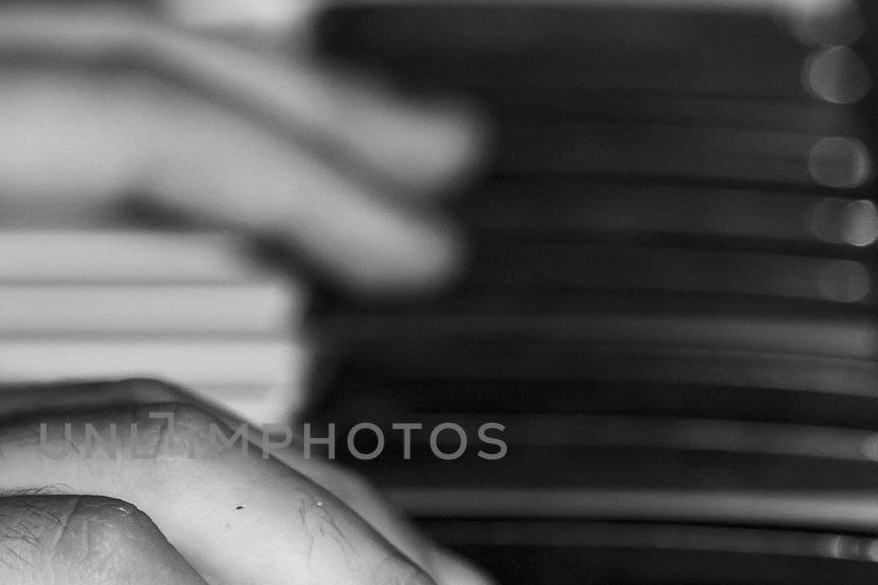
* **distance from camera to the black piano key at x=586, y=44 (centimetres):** 50.4
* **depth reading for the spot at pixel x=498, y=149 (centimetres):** 48.9
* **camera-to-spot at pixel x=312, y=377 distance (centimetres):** 44.3
